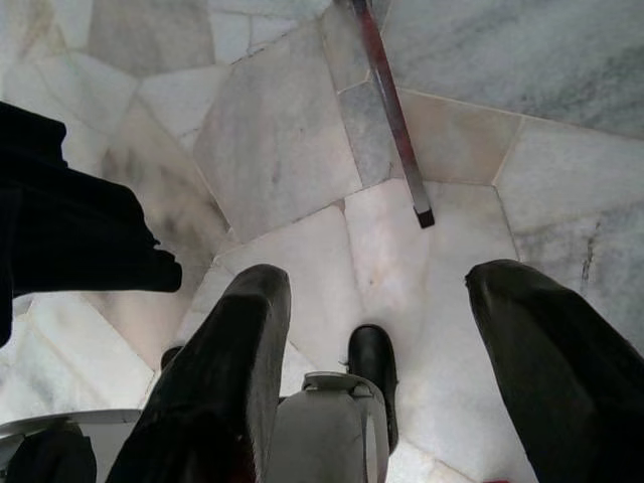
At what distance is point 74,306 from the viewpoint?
790mm

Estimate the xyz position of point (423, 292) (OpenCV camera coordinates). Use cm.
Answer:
(15.7, 8.6, 63.4)

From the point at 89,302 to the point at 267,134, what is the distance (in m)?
0.474

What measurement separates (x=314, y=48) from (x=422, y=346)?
0.530 meters

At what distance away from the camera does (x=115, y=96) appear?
31.97 inches

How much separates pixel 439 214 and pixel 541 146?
0.600 ft

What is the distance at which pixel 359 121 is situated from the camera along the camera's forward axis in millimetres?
676

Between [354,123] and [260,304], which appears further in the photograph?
[354,123]

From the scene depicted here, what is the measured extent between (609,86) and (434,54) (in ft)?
0.853

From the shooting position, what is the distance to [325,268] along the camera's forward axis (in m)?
0.674

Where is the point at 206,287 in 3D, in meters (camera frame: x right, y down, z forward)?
(-0.207, 0.089, 0.724)

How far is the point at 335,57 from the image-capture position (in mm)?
693

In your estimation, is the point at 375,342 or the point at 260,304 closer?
the point at 260,304

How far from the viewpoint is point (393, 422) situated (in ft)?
2.028

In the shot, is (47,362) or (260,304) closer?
(260,304)

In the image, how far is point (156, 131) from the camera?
776 millimetres

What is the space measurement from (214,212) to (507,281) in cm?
68.8

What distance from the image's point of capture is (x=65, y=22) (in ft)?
2.822

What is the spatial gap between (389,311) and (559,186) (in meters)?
0.317

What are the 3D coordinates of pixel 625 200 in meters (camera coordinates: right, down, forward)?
(0.437, -0.053, 0.585)

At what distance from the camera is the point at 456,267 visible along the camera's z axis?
2.055ft
